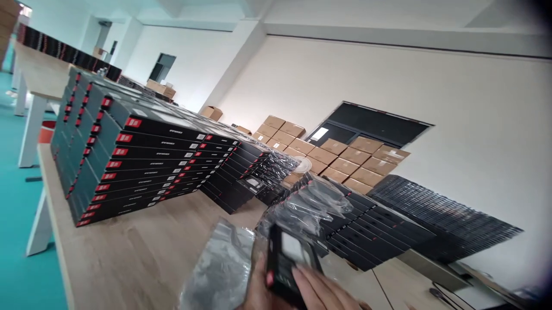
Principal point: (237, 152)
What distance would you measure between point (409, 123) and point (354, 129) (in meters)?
0.671

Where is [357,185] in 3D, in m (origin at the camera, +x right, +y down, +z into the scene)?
(1.674, 0.603, 1.918)

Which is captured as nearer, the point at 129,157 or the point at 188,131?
the point at 129,157

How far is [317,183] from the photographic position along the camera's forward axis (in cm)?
40.3

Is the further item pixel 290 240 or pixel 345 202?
pixel 345 202

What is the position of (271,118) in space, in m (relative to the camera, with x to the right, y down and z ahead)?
(0.583, -0.788, 2.388)

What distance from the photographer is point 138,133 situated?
21.2 centimetres

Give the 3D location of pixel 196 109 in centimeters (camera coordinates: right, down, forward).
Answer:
(-105.8, -145.7, 348.0)

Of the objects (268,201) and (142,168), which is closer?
(142,168)

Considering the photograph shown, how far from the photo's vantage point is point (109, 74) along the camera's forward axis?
208.1 centimetres

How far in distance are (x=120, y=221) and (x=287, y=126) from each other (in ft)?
7.922

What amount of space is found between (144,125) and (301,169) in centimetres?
203.8

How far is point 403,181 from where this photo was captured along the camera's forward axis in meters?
2.029

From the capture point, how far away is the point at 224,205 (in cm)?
54.0

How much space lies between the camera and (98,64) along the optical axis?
1808mm

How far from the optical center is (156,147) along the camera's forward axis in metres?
0.253

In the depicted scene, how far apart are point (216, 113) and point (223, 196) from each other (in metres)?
2.910

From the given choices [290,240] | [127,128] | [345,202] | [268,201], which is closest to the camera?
[127,128]

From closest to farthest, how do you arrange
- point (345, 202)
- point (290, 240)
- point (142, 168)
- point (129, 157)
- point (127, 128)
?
1. point (127, 128)
2. point (129, 157)
3. point (142, 168)
4. point (290, 240)
5. point (345, 202)

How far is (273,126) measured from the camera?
93.41 inches

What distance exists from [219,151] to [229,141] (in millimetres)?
55

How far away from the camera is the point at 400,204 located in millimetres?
1890

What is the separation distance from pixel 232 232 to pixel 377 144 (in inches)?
94.48
